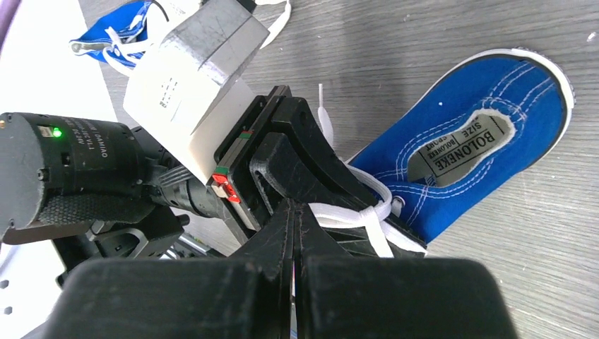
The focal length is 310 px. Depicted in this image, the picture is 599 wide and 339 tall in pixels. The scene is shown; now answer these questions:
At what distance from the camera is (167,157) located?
0.626 ft

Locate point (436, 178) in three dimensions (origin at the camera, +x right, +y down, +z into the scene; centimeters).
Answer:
(8.7, 0.5, 19.5)

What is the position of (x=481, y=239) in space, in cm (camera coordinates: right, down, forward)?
(12.7, 4.8, 21.3)

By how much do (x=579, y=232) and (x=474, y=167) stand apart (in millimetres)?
95

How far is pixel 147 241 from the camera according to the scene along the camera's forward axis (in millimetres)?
218

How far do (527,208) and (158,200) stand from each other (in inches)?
9.33

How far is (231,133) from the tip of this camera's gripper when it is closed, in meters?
0.047

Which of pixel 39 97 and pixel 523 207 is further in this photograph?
pixel 39 97

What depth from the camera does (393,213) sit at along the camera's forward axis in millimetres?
191

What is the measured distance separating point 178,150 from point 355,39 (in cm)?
15.9

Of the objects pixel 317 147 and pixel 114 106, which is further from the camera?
pixel 114 106

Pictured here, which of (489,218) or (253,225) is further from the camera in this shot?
(489,218)

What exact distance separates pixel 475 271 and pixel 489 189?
0.130 metres

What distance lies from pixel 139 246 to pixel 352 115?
190 millimetres

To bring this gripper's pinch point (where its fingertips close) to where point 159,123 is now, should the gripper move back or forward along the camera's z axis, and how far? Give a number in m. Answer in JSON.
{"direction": "back", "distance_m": 0.029}

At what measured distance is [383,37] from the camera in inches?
8.29

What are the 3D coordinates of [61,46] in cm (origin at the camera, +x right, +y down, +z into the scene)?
(-48.2, -24.8, 60.6)

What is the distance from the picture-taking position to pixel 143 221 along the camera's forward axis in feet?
0.726

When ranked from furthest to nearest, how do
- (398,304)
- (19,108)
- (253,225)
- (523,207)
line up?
(19,108)
(523,207)
(253,225)
(398,304)

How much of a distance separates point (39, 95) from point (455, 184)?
0.756 meters

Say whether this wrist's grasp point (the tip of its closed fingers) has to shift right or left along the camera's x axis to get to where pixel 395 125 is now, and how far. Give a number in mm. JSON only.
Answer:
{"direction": "right", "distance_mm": 60}

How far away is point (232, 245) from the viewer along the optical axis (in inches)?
18.77

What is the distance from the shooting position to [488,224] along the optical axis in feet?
0.675

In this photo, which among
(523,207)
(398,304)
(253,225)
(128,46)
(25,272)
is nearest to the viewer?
(398,304)

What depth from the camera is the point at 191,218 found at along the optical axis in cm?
54.8

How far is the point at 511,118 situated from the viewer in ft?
0.355

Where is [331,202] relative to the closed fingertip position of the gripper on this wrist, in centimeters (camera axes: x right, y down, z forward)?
(1.9, 0.0, 1.5)
